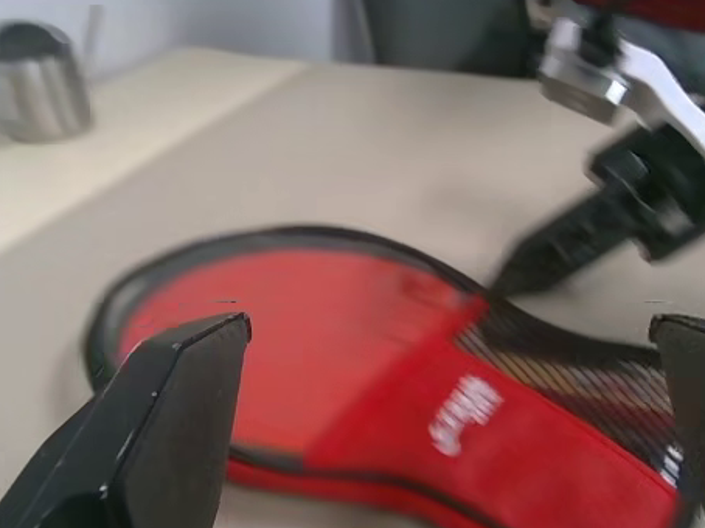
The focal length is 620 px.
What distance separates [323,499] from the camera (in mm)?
229

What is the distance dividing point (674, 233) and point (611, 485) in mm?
120

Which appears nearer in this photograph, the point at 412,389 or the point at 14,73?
the point at 412,389

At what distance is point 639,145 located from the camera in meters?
0.257

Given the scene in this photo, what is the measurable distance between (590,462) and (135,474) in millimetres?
193

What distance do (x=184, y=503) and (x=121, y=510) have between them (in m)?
0.014

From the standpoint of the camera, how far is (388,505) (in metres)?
0.219

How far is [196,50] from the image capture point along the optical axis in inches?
32.48

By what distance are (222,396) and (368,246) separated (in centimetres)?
26.7

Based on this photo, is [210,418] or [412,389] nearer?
[210,418]

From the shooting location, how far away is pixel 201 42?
2.748 ft

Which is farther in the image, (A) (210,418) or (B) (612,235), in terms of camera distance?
(B) (612,235)

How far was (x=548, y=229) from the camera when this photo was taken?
11.48 inches

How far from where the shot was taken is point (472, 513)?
20.3 cm

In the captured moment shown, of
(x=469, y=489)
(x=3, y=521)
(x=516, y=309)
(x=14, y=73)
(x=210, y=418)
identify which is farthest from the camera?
(x=14, y=73)

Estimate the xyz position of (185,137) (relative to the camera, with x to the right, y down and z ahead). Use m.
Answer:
(-0.154, -0.117, 0.583)

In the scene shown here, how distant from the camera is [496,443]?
0.733 feet

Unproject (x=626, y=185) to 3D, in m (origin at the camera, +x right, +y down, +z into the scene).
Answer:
(0.119, -0.034, 0.259)

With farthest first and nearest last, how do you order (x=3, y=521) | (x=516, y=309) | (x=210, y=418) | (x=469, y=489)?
(x=516, y=309) → (x=469, y=489) → (x=210, y=418) → (x=3, y=521)

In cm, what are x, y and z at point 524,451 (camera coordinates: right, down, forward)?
(6.3, 6.9, 22.0)

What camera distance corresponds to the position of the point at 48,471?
0.062 meters

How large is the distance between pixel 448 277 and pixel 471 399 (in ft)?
0.325
